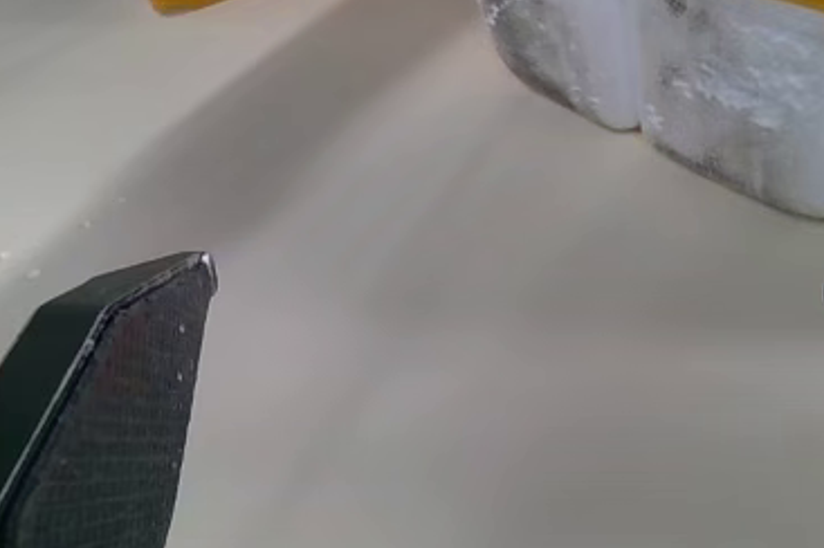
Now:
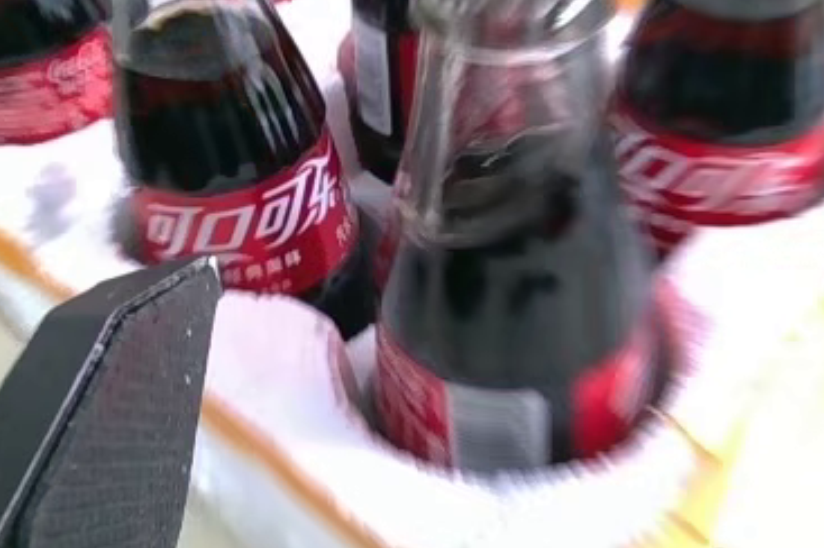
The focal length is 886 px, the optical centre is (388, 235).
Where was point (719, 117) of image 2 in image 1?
out of view
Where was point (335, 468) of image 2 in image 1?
out of view
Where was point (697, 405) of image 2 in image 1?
out of view
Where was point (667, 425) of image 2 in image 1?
out of view
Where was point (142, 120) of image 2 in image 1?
out of view
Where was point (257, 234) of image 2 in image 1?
out of view
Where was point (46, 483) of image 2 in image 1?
on the gripper
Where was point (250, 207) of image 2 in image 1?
out of view
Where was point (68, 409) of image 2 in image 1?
on the gripper
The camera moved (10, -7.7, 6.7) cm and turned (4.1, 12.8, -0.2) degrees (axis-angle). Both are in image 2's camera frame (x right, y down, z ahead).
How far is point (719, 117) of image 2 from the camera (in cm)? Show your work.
In image 1: out of view, so can't triangulate
Estimated depth ~ 18.1 cm
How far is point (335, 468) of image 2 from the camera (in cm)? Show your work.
In image 1: out of view, so can't triangulate
Estimated depth ~ 15.0 cm
